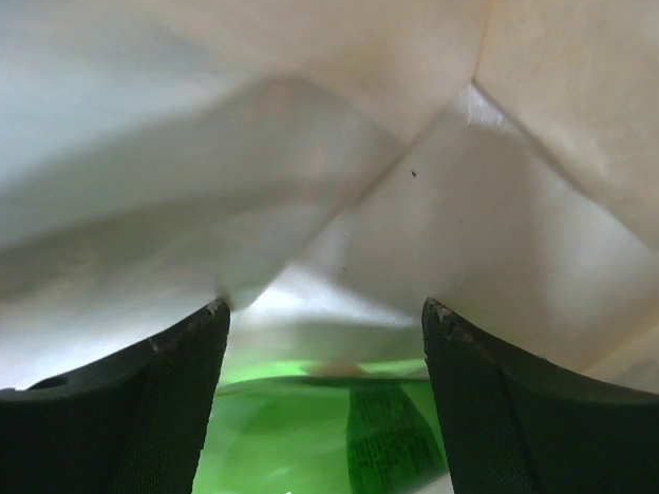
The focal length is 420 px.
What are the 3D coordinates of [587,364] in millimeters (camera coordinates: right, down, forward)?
(95, 43, 150)

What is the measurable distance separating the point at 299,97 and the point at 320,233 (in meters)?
0.046

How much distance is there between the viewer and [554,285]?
13.9 cm

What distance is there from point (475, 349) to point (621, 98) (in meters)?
0.081

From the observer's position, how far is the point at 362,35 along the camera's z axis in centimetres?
11.8

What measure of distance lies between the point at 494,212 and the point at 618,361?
0.244 ft

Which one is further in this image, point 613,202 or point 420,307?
point 420,307

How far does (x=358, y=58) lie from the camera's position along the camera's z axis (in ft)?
0.396

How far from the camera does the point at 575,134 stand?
0.119 metres

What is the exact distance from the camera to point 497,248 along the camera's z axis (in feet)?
0.450

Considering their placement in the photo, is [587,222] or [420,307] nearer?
[587,222]

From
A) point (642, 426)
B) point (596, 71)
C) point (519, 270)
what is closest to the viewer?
point (642, 426)

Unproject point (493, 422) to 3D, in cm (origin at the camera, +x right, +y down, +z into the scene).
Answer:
(3.3, 3.5, 8.2)

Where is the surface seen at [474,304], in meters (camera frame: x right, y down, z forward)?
(0.052, 0.021, 0.148)

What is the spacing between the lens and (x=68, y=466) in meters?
0.059

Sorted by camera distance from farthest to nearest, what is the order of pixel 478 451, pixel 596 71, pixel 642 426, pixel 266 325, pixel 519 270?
pixel 266 325
pixel 519 270
pixel 596 71
pixel 478 451
pixel 642 426

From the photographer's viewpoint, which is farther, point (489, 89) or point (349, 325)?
point (349, 325)

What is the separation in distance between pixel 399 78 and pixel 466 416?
9.3cm

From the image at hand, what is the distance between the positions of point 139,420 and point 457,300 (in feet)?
0.358

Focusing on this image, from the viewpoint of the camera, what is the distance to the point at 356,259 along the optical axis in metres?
0.149

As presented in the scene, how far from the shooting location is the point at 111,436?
0.222 ft

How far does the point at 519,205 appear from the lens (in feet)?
0.425

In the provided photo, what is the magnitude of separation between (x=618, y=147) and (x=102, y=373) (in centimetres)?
14.3
